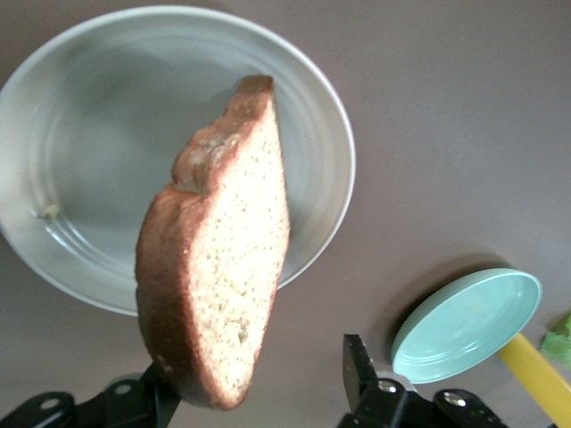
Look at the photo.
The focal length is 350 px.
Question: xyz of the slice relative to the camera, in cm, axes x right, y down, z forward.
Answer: [-2.3, 0.8, 10.5]

